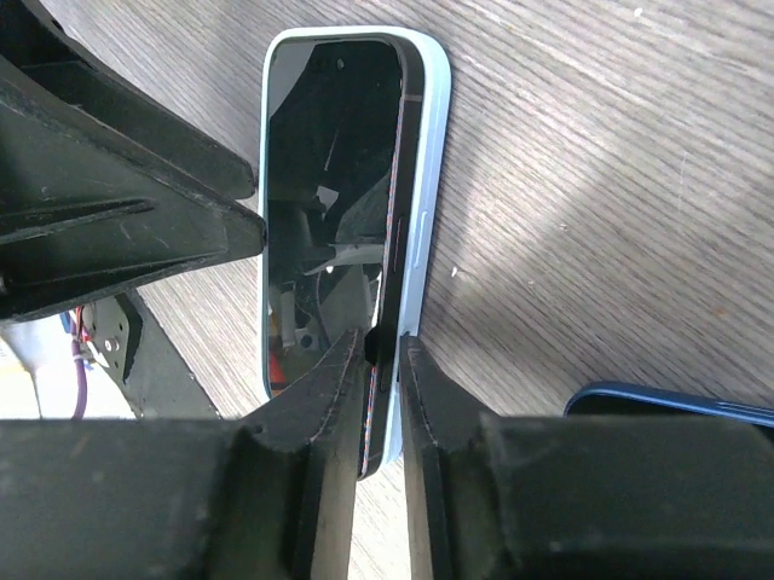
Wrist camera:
How far forward until the jaws are level with the phone @ (356,103)?
(A) 0.049m
(B) 0.007m
(C) 0.026m
(D) 0.013m
(A) 0.049m
Is the arm lined up on the phone @ (356,103), give or take 0.028m?
(A) No
(B) Yes
(A) No
